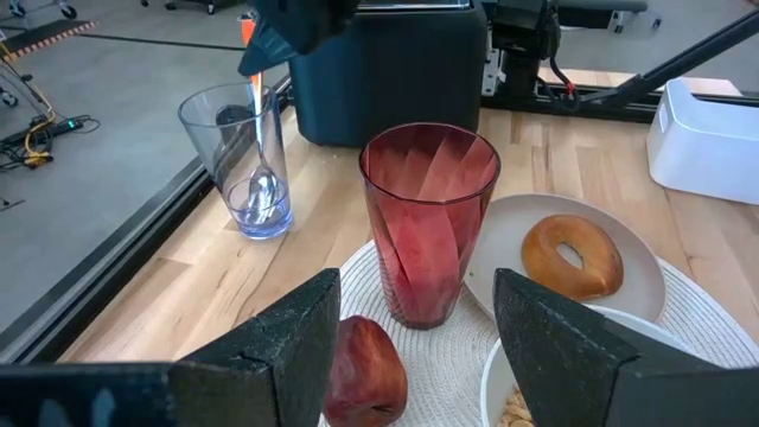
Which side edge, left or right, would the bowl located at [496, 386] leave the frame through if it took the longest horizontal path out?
Left.
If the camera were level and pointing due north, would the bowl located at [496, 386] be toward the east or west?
East.
